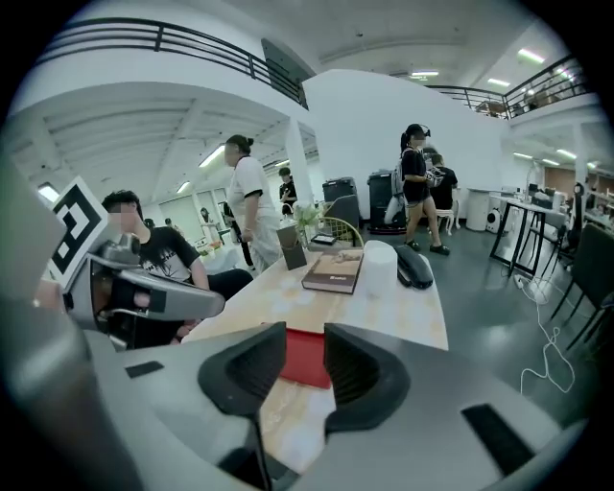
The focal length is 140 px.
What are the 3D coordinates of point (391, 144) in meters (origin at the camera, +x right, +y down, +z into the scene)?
(1.568, -1.966, 2.099)

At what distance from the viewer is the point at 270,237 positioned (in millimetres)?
1012

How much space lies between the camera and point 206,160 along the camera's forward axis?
2.451 m

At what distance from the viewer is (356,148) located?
2397mm

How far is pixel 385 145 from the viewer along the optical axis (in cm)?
215.5

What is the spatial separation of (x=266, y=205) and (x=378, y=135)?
2.701m

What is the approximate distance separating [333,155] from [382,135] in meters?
1.040

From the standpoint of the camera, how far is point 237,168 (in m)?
0.845

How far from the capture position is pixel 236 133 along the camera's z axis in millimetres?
2332

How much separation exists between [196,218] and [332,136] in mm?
4794

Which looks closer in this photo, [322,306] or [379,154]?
[322,306]

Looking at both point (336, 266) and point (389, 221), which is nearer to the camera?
point (336, 266)

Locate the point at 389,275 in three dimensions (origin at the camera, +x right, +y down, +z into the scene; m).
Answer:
(0.199, 0.061, 0.318)

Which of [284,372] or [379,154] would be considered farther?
[379,154]

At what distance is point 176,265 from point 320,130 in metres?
3.412

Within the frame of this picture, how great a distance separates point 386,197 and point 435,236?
3.362 ft

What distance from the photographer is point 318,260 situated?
53.6cm

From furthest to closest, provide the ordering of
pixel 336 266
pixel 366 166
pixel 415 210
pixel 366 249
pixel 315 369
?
pixel 366 166 → pixel 415 210 → pixel 336 266 → pixel 366 249 → pixel 315 369

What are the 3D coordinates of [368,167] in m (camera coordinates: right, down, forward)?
(1.189, -1.602, 2.443)

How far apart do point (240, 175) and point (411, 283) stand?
1.049 meters

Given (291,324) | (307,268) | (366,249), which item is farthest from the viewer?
(307,268)

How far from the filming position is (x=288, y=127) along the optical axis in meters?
2.104

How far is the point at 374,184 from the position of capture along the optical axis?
2.163m
